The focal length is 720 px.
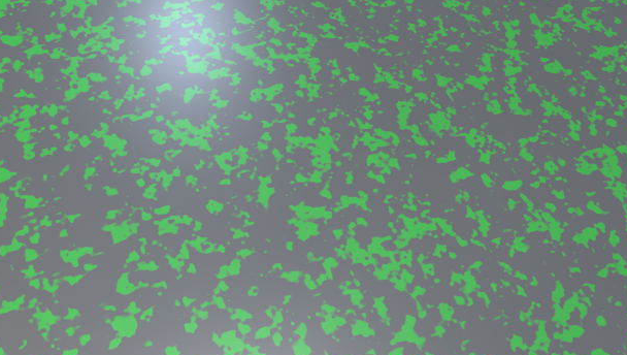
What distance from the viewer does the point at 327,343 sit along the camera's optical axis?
1.126 ft

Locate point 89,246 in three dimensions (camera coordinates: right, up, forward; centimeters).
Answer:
(-11.0, -3.4, 35.7)

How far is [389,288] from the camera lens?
0.36 meters

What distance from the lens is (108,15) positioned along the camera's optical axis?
443 mm

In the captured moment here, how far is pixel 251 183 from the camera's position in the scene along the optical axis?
38.7cm

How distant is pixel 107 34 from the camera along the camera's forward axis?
1.425 ft

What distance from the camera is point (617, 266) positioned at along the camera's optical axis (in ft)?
1.26

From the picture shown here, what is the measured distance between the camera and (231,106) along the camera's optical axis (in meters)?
0.41

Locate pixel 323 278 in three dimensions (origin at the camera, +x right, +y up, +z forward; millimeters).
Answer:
(5, -50, 361)

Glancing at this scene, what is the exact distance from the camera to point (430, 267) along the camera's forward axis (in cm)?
37.1

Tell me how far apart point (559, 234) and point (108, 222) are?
0.24m

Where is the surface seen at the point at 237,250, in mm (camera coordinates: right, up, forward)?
(-38, -36, 365)

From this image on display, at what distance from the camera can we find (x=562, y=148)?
42.5cm
